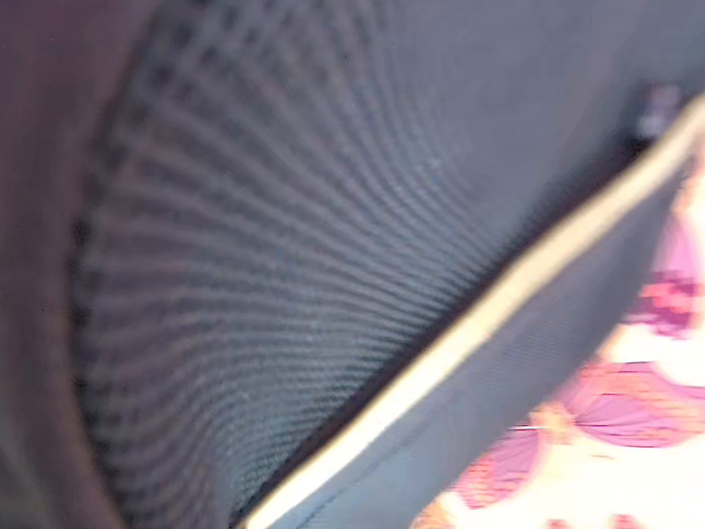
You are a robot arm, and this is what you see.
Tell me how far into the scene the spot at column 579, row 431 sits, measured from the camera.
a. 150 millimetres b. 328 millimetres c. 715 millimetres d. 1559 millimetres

c.

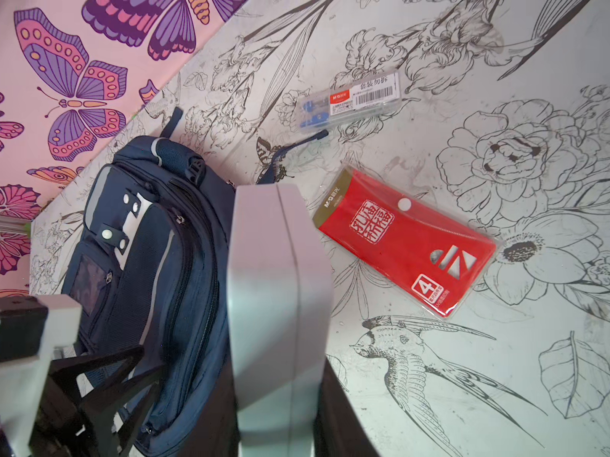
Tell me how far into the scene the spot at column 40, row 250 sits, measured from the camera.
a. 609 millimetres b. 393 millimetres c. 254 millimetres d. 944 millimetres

a.

